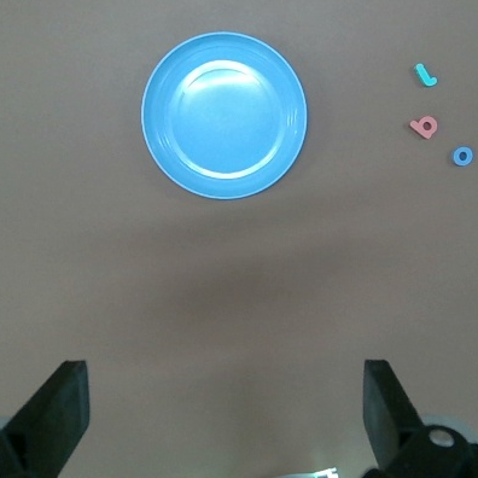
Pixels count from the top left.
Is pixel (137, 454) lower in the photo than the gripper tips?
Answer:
yes
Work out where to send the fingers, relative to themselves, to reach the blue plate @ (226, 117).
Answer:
left by 2.9 cm, up by 11.9 cm, forward by 42.6 cm
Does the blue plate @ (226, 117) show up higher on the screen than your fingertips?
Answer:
yes
